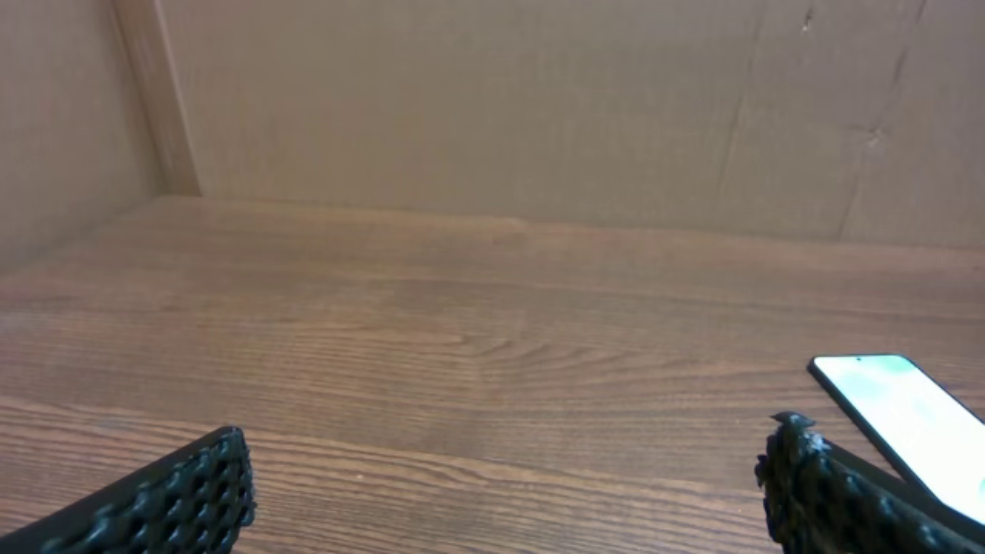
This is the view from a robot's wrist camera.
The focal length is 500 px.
Find the left/right offset of the phone relative to the tips of the gripper. [cm] -> 27.3 centimeters right.
What's the camera depth reading for the phone, in cm? -> 31.5 centimeters.
